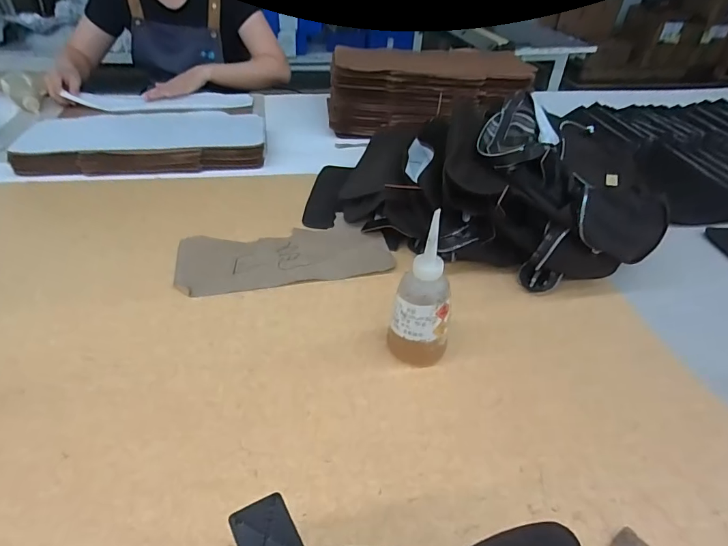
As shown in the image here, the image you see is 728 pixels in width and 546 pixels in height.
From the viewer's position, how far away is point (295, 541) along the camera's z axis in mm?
191

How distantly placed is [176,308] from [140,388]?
11.7 centimetres

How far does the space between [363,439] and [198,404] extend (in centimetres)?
16.5

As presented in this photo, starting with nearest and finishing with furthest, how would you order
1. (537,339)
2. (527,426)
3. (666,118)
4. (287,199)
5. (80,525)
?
(80,525) < (527,426) < (537,339) < (287,199) < (666,118)

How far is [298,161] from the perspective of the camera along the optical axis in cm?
87.8

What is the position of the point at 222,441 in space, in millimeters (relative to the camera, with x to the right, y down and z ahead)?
(-131, 155, 402)

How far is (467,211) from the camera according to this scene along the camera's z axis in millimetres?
584

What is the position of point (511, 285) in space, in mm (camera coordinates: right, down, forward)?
(201, 17, 596)

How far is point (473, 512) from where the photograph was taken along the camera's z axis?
361 mm

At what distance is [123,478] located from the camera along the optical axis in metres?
0.371

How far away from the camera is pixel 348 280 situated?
0.585 metres

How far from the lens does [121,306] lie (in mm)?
538

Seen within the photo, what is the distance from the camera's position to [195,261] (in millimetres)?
606

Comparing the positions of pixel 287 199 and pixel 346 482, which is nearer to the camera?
pixel 346 482

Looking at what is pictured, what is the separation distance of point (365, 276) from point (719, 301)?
48.8 centimetres

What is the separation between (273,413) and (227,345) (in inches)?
4.38

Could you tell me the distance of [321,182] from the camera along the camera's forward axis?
791mm

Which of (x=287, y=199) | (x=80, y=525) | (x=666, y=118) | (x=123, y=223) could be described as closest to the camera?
(x=80, y=525)

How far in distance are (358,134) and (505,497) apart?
31.77 inches

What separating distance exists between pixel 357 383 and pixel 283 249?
0.823ft

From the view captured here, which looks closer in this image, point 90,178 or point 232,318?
point 232,318

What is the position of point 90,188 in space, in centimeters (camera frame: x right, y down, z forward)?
(-46.0, -14.2, 73.6)

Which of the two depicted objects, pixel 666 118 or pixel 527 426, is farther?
pixel 666 118
